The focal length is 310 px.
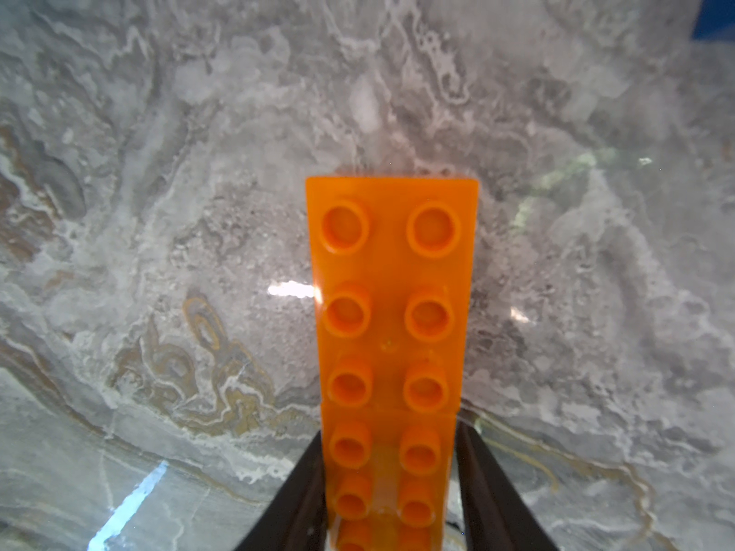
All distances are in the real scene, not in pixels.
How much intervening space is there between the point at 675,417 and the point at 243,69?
141 mm

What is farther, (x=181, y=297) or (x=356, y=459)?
(x=181, y=297)

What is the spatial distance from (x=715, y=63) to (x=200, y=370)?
14.7 centimetres

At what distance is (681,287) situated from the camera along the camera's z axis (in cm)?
7.0

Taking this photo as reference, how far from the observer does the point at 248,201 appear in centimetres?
8.1

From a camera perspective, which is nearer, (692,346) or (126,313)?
(692,346)

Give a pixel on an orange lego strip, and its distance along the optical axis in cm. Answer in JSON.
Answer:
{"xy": [390, 306], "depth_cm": 6.2}

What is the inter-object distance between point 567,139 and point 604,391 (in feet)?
0.21

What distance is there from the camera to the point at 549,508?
99 millimetres

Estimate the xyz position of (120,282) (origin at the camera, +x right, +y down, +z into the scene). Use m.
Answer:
(-0.071, 0.002, 0.096)

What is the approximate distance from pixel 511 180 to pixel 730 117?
0.04 meters

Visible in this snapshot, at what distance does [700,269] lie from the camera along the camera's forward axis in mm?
68

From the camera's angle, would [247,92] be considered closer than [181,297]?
Yes

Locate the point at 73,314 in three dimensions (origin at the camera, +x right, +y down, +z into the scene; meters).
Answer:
(-0.088, 0.011, 0.102)

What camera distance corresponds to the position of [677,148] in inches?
2.41

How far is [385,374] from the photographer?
6.8cm

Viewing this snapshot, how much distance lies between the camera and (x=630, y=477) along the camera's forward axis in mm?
90

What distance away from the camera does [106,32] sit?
0.07 m
